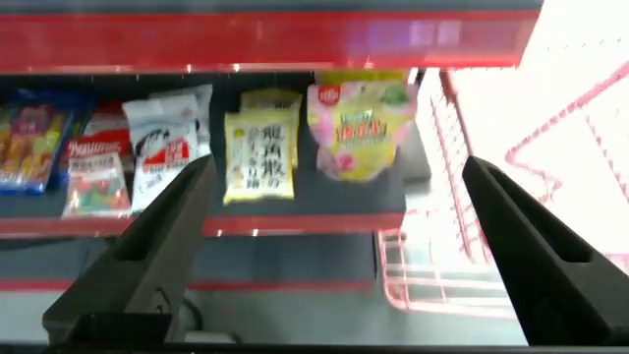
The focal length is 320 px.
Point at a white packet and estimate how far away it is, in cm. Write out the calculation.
Position in the image: (162, 117)
Edge pixels: (136, 155), (196, 150)
Size in the image = √((196 - 136)² + (155 - 150)²) = 60 px
Actual size ≈ 11.4 cm
Depth = focal length × actual size / size in the image = 320 × 11.4 / 60 = 60.8 cm
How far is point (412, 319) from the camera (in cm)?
94.3
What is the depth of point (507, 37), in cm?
22.3
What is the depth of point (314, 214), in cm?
59.2
